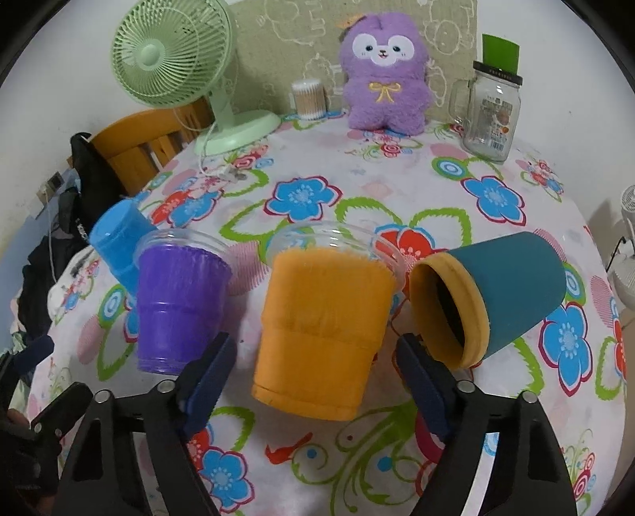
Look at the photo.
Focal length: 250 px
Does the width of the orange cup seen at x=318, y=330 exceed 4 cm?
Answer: yes
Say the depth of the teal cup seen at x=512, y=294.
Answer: 9.3 cm
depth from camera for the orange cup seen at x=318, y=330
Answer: 9.4 cm
